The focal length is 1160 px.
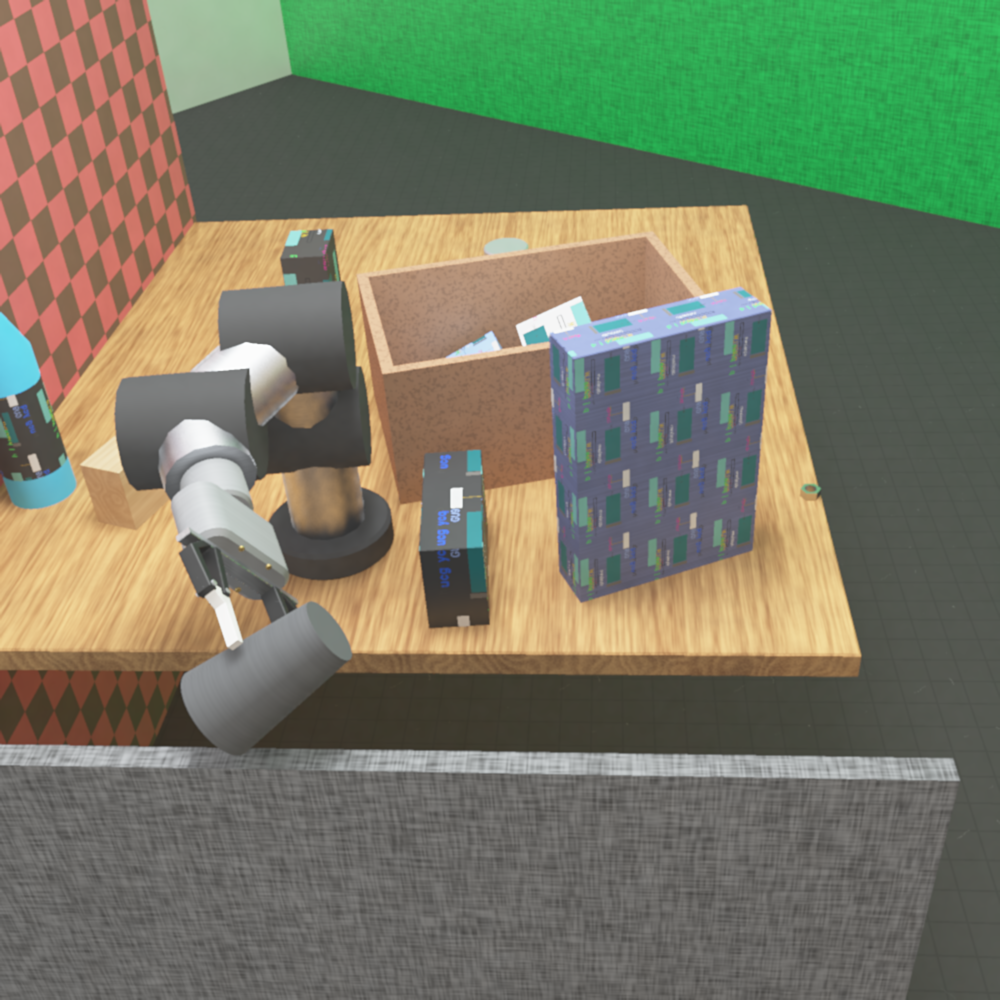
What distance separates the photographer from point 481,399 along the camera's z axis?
1.265m

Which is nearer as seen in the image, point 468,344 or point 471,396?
point 471,396

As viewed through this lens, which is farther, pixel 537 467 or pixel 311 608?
pixel 537 467

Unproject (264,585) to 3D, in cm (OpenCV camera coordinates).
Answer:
(-19.0, 6.9, 93.8)

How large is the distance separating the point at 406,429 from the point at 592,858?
1.785 ft

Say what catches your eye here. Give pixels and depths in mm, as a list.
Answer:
- nut (810,492): 1274 mm
- cup (264,677): 822 mm

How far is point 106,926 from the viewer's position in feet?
3.250

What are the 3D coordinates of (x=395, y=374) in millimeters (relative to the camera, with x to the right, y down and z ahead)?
(-110, -132, 1226)

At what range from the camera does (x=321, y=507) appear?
3.914 feet

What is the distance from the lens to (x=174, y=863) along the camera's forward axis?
93.2 centimetres

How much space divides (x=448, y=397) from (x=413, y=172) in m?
2.856

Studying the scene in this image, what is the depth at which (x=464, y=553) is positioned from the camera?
3.583 feet

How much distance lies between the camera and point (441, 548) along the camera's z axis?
1.089 m

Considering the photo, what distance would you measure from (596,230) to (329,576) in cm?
94.5

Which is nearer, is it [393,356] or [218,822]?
[218,822]

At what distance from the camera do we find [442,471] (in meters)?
1.194

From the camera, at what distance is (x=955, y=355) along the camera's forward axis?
8.872 feet

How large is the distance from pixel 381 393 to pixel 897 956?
76.9 centimetres
